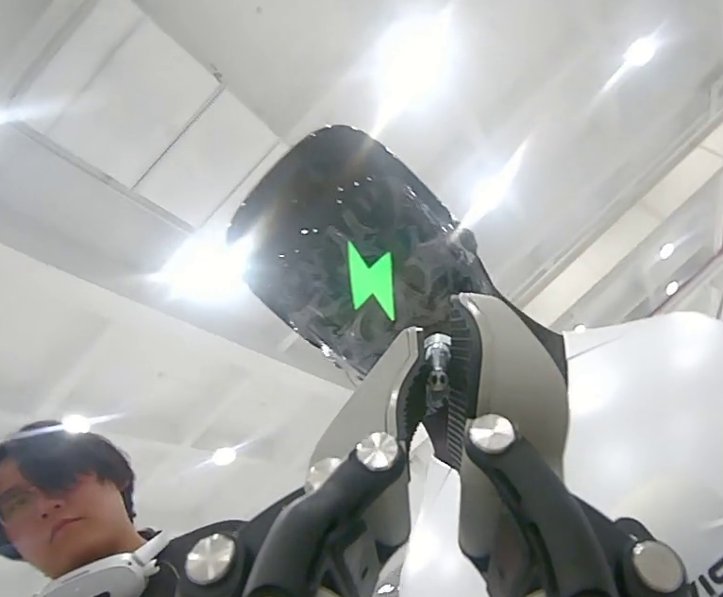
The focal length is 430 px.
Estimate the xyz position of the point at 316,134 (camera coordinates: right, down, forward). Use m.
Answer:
(-0.029, -0.123, 0.337)

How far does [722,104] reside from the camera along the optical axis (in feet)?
10.846

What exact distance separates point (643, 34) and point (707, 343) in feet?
12.812

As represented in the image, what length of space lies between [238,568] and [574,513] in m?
0.056

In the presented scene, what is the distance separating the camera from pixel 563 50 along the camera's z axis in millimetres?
2905

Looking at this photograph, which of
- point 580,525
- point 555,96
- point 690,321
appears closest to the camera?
point 580,525

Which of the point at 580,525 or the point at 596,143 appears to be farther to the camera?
the point at 596,143

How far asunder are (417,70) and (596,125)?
66.39 inches

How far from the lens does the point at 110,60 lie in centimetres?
251.0

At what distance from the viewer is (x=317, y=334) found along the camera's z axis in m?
0.347

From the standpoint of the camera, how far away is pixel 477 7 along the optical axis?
8.726 feet

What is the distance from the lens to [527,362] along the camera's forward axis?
0.312ft

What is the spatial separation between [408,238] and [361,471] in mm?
254

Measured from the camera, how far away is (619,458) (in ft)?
0.706

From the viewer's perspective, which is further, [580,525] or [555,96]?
[555,96]

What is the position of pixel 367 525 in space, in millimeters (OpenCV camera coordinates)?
(2, 43, 78)

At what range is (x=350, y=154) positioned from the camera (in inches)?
12.99

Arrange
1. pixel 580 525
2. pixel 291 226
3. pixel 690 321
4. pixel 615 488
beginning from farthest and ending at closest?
pixel 291 226, pixel 690 321, pixel 615 488, pixel 580 525

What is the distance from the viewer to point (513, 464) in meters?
0.074

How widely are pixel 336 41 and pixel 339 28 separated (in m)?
0.065

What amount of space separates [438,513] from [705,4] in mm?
4401

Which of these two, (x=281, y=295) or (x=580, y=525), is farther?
(x=281, y=295)

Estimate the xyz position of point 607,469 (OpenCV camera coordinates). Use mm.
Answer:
(142, 99, 214)
